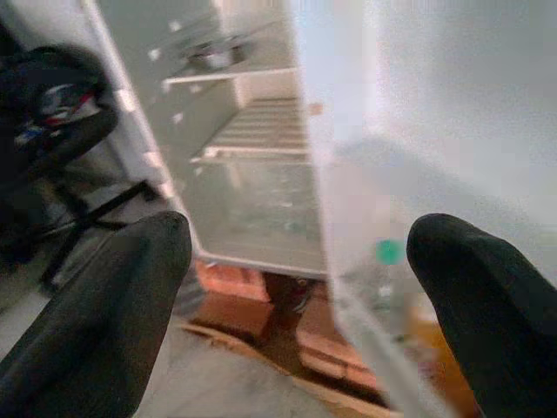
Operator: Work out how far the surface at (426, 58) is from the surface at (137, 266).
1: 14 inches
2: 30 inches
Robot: 1: 14 inches
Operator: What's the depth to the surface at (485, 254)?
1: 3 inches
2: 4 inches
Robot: 1: 3 inches
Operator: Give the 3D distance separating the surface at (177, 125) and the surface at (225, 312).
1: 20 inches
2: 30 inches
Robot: 1: 20 inches
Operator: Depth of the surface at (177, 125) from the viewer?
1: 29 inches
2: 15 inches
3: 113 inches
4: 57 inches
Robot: 1: 29 inches
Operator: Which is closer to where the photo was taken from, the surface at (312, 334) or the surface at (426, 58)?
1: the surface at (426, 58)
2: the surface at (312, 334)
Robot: 1: the surface at (426, 58)
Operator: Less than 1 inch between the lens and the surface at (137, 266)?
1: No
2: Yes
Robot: 1: No
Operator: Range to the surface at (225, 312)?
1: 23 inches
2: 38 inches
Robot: 2: 38 inches
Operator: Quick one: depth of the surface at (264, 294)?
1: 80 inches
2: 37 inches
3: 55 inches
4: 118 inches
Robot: 2: 37 inches
